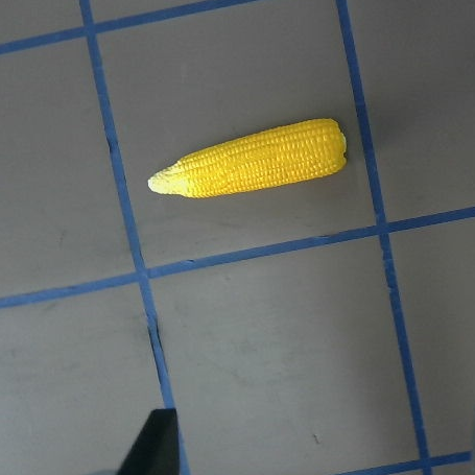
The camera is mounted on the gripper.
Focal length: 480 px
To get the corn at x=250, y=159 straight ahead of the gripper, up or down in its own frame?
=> Up.
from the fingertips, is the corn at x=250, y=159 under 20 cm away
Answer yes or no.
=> No.
